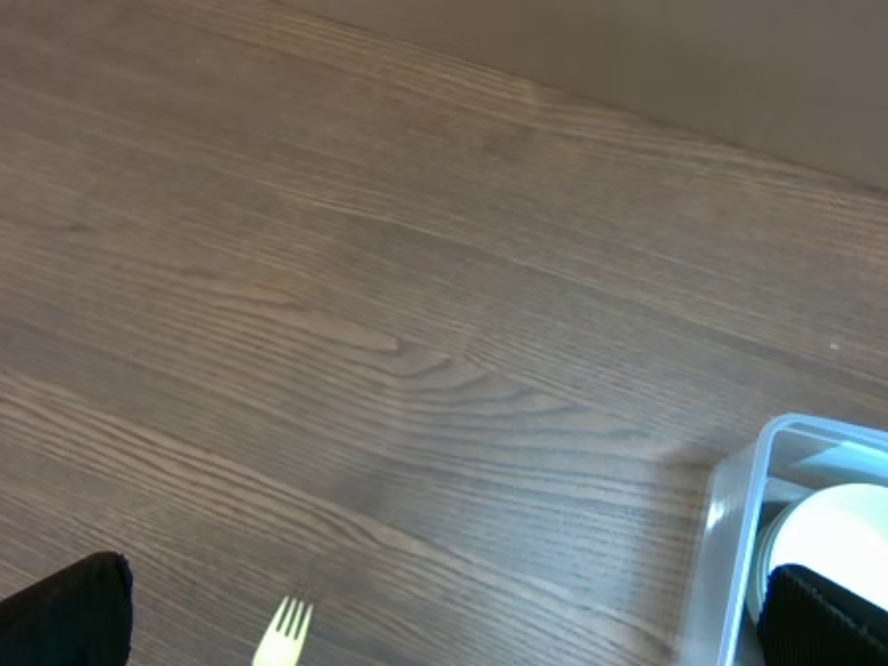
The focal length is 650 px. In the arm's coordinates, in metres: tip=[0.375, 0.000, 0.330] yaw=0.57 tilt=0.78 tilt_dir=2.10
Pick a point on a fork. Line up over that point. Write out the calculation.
Fork: pixel (280, 647)
Spot straight below the gripper: (431, 579)
Gap right in the image ≈ -0.093 m
Gap up in the image ≈ -0.041 m
Image right, in the arm's axes = (cos(yaw), sin(yaw)) = (cos(0.57), sin(0.57)) = (0.842, 0.540)
Image up, in the arm's axes = (-sin(yaw), cos(yaw)) = (-0.540, 0.842)
Move = gap right * image right + gap up * image up = -0.093 * (0.842, 0.540) + (-0.041) * (-0.540, 0.842) = (-0.056, -0.085) m
New position = tip + move = (0.375, 0.000) + (-0.056, -0.085) = (0.319, -0.085) m
Length of the move = sqrt((-0.056)^2 + (-0.085)^2) = 0.102 m
Lined up to begin with (within 0.02 m)? 0.102 >= 0.02, so no
